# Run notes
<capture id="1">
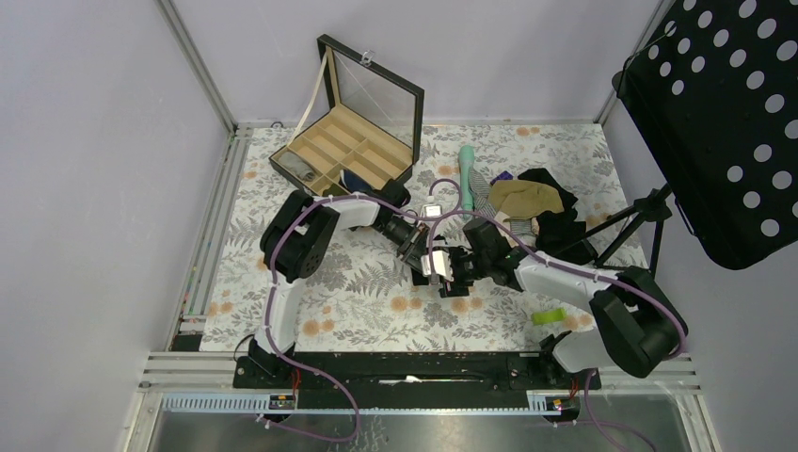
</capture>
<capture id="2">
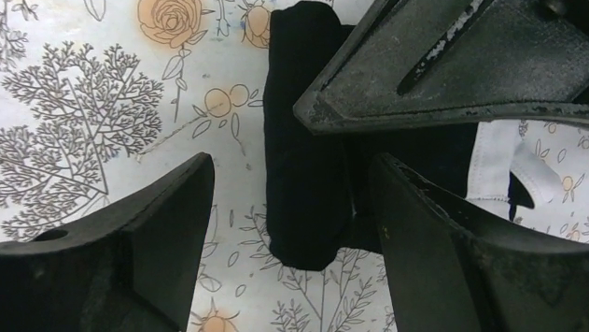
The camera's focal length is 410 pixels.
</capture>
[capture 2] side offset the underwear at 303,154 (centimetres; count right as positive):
0.5
